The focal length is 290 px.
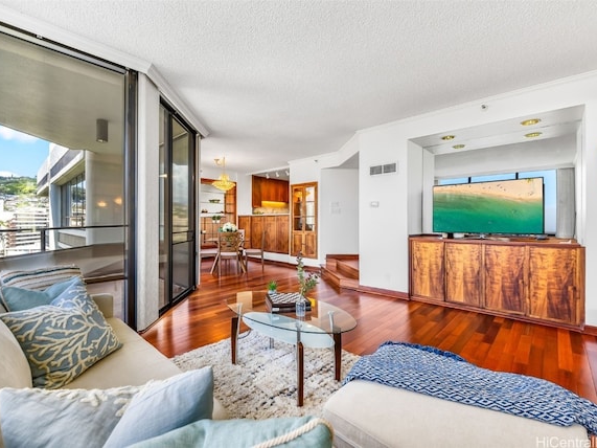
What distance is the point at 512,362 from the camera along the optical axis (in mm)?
2348

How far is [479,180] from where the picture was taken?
210 inches

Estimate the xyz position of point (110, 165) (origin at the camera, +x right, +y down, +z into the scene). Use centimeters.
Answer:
(-188, -58, 279)

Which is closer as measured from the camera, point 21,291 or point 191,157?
point 21,291

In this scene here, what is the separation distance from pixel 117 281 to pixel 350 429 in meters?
2.59

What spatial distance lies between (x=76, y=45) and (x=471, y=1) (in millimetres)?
3025

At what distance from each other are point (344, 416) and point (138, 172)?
2.76 m

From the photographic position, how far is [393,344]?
171 cm

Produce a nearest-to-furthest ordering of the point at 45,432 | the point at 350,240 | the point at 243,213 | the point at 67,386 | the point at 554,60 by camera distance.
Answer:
the point at 45,432, the point at 67,386, the point at 554,60, the point at 350,240, the point at 243,213

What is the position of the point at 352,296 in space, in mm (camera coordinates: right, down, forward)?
(813, 1100, 4368)

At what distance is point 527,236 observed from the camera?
12.3ft

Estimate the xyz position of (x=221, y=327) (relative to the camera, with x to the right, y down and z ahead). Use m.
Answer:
(-0.81, 1.07, 2.95)

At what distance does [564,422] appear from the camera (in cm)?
102

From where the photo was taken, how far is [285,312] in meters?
2.28

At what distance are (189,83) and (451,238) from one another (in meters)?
3.91

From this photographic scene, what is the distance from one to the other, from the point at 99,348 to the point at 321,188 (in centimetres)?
566

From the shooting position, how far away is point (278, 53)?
2.55m

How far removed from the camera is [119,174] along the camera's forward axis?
9.08 feet

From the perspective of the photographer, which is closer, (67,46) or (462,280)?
(67,46)

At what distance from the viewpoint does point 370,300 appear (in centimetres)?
414

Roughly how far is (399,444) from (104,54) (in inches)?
133

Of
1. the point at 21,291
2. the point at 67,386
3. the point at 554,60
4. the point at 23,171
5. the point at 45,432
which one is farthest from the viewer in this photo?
the point at 554,60

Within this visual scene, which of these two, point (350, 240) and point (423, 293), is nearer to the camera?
point (423, 293)
